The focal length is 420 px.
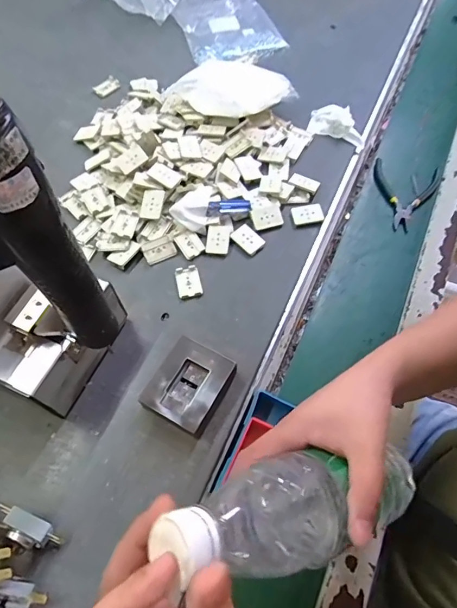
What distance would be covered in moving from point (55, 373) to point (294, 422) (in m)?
0.231

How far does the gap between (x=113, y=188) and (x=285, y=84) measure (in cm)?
27.8

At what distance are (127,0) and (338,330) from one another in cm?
64.9

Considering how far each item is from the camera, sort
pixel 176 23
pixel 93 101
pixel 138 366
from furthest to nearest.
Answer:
pixel 176 23
pixel 93 101
pixel 138 366

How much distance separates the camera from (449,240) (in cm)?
56.4

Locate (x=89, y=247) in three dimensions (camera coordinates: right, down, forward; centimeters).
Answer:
(-16.9, -6.9, 51.2)

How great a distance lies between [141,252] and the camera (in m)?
0.504

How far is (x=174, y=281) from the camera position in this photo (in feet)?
1.615

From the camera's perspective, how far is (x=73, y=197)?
539 millimetres

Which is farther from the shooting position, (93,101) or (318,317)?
(93,101)

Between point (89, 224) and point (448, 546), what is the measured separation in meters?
0.512

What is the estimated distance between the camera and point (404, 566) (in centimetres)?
41.5

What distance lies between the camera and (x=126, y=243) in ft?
1.651

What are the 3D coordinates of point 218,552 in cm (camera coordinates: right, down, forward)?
(-0.5, 11.5, 19.4)

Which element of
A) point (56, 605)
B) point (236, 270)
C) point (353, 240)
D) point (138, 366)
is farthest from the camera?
point (353, 240)

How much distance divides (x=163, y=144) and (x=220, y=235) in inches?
5.76

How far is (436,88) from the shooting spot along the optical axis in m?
0.701

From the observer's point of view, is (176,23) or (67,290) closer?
(67,290)

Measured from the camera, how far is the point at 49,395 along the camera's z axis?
1.291ft

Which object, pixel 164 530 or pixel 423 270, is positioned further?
pixel 423 270

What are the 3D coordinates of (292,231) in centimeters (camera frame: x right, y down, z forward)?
(7.9, -9.0, 52.6)

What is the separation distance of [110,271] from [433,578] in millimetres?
449

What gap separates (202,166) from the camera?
1.781 ft
